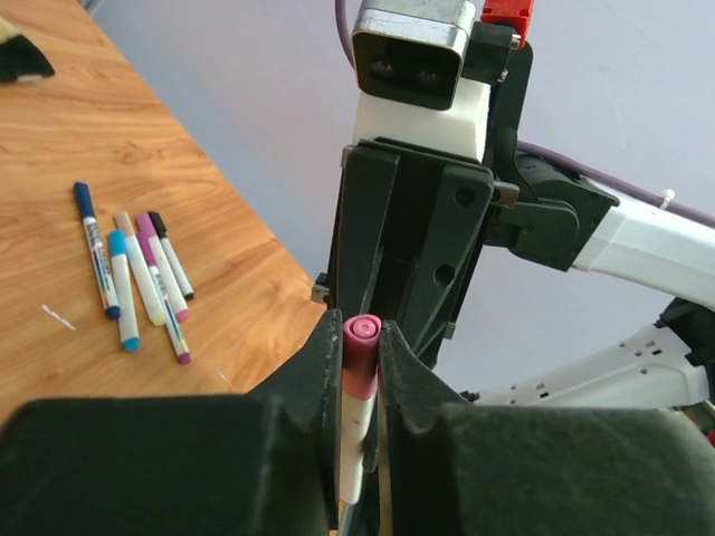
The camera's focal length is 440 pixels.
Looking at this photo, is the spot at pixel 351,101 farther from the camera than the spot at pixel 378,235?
yes

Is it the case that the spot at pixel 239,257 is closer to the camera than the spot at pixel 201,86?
yes

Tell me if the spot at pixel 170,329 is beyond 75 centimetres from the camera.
no

